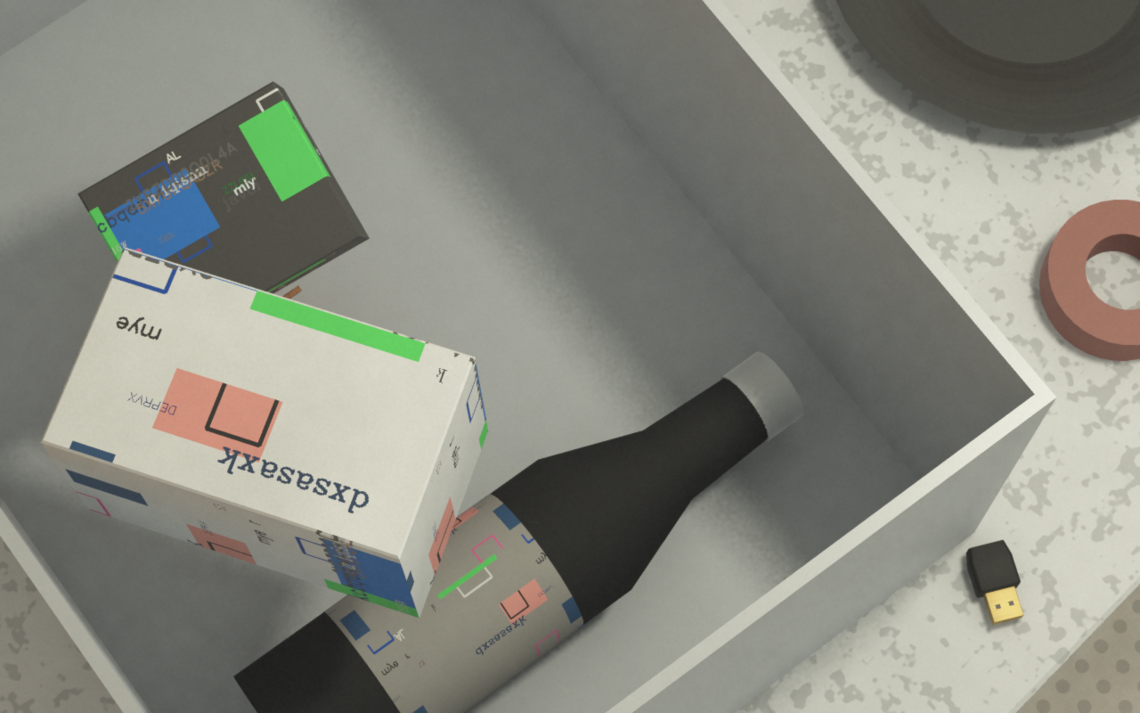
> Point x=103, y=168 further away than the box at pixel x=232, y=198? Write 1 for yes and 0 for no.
1
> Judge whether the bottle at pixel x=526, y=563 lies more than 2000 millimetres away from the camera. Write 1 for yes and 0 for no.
0
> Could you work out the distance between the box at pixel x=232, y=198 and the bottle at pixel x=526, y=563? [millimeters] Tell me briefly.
About 168 millimetres.
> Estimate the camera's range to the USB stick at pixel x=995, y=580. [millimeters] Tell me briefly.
971 millimetres, roughly.
